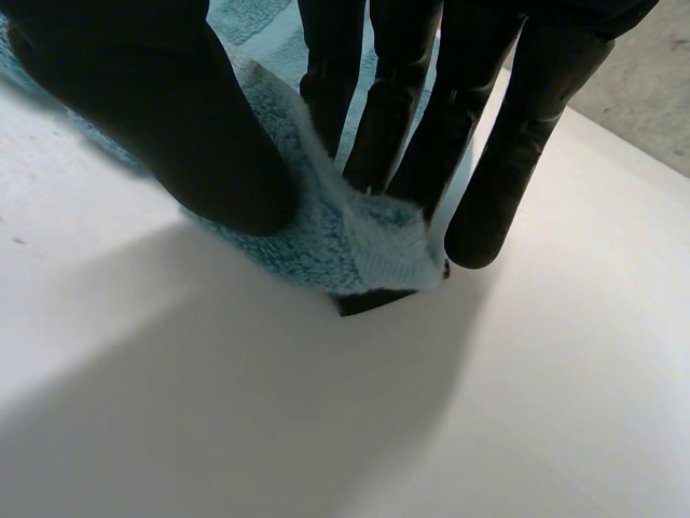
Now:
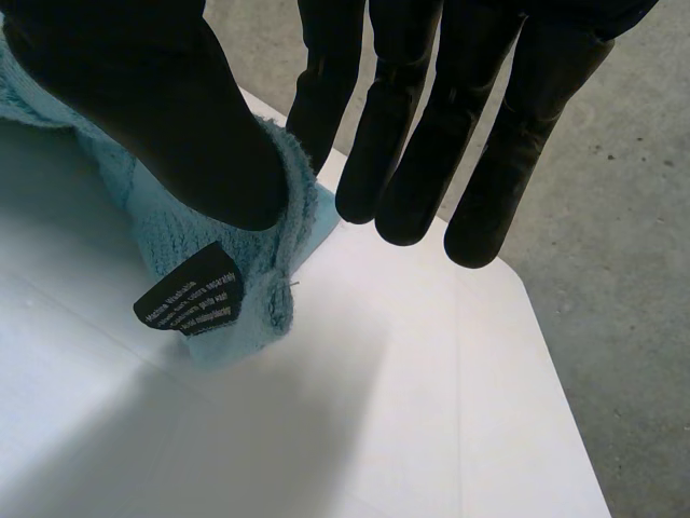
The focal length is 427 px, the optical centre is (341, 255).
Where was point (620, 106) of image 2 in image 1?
out of view
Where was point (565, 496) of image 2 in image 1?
out of view
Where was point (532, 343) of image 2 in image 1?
out of view
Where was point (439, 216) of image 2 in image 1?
[670, 166]
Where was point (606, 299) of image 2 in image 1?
out of view
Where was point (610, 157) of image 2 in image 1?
out of view
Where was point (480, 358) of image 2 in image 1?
out of view
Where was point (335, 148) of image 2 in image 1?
hidden
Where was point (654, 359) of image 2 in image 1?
out of view
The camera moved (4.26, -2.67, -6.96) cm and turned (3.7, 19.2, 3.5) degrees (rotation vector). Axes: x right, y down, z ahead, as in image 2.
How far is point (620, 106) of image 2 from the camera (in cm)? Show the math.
In image 1: out of view, so can't triangulate
Depth by eye ≈ 57.1 cm
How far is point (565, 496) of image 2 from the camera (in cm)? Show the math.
In image 1: out of view, so can't triangulate
Depth by eye ≈ 27.7 cm
